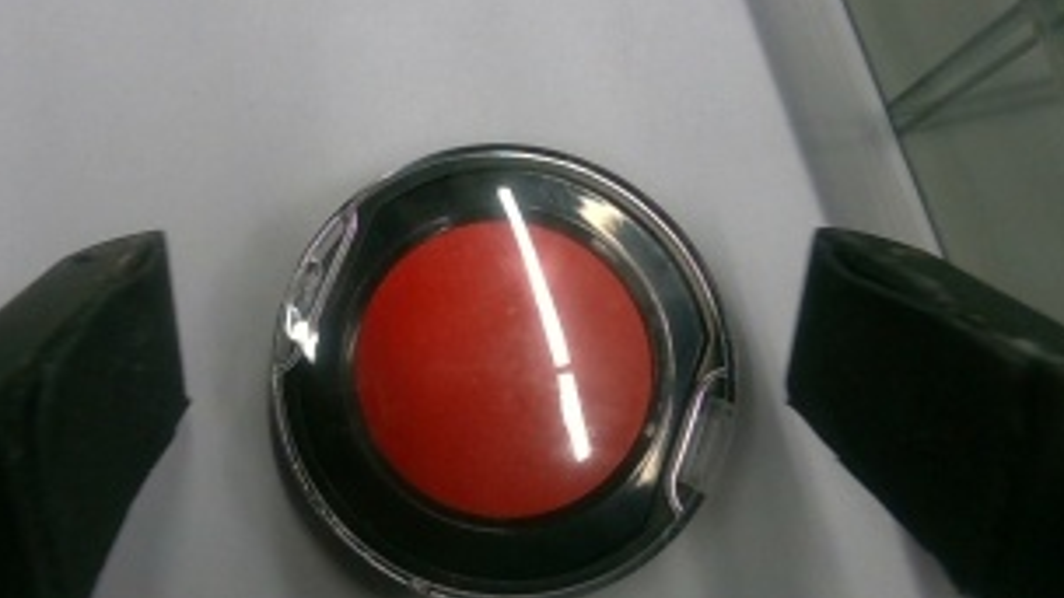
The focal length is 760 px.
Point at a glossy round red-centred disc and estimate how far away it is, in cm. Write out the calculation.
Position in the image: (505, 347)
Edge pixels: (355, 370), (652, 370)
Span in pixels = 652 - 355 = 297 px
Actual span ~ 4.0 cm
Depth = focal length * actual span / span in pixels = 760 * 4.0 / 297 = 10.2 cm
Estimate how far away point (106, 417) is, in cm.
7.4
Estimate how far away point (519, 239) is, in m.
0.105
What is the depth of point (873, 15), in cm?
11.4
